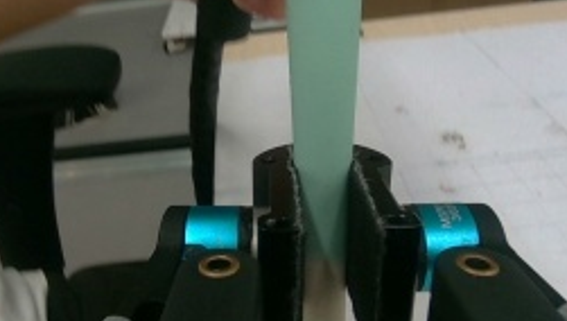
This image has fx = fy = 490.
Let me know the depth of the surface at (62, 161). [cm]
~140.7 cm

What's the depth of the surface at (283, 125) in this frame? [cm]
~38.5 cm

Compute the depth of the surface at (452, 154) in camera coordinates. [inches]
~13.4 in

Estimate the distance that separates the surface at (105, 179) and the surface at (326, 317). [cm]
~132.3 cm

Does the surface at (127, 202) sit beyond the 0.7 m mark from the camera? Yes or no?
yes

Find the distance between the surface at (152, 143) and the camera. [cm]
~143.3 cm

